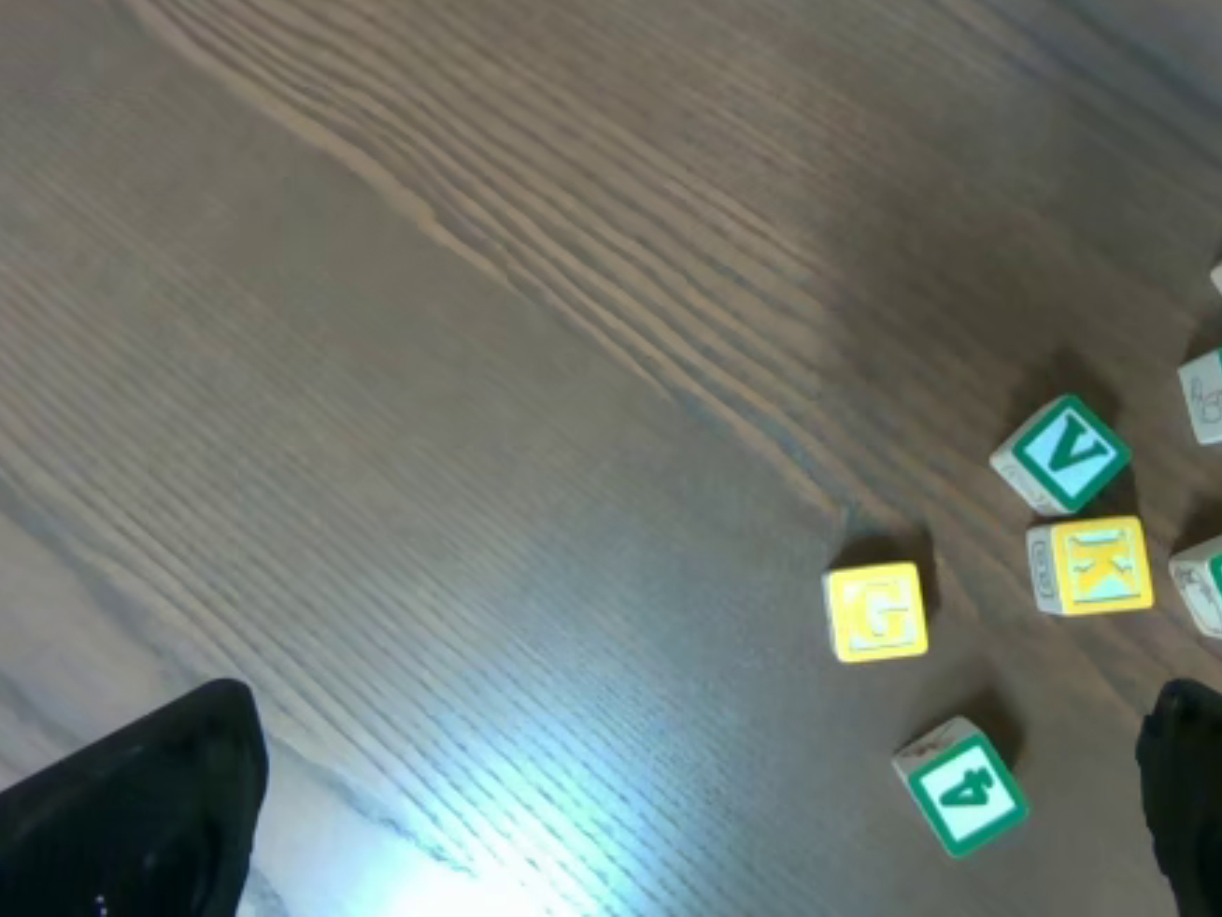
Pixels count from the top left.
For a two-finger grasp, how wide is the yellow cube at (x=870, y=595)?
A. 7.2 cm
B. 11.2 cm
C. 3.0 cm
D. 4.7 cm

C. 3.0 cm

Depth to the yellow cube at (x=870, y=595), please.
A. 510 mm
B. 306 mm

B. 306 mm

